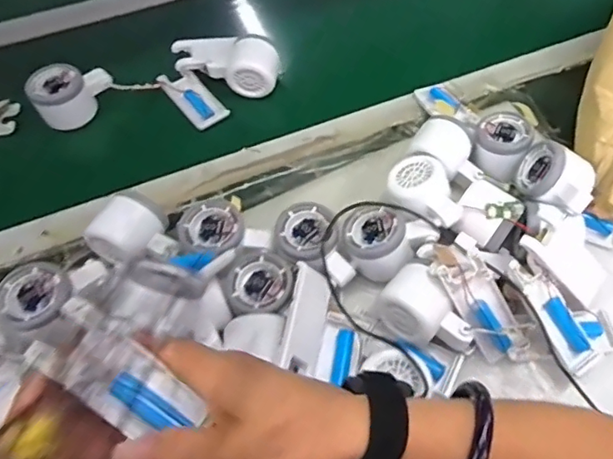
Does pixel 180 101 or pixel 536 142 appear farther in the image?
pixel 180 101

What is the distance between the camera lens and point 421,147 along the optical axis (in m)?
0.53

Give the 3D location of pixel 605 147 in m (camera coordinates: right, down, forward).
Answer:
(0.294, -0.080, 0.501)

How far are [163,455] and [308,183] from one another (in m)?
0.34

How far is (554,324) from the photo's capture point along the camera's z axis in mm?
448

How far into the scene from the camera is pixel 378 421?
293 mm

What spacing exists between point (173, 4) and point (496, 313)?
2.002 feet

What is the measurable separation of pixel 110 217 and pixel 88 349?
225 millimetres

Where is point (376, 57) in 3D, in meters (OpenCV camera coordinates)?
(0.102, -0.250, 0.770)

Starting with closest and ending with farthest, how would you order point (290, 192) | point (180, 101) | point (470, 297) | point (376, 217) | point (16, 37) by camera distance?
point (470, 297) → point (376, 217) → point (290, 192) → point (180, 101) → point (16, 37)

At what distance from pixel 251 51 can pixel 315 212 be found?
0.23 meters

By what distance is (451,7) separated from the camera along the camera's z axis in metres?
0.76

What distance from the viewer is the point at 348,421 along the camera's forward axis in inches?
11.59

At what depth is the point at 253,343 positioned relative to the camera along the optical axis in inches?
17.73

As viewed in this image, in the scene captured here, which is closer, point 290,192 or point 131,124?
point 290,192

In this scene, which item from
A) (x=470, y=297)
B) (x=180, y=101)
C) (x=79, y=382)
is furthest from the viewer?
(x=180, y=101)

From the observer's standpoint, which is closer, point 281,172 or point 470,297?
point 470,297

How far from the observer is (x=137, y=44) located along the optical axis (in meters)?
0.78

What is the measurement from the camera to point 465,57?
0.77 meters

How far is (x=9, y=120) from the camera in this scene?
664 mm

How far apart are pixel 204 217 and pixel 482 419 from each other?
31.0 centimetres

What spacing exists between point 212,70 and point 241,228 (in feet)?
0.81

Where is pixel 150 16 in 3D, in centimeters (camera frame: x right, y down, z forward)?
(-21.7, -30.1, 77.8)
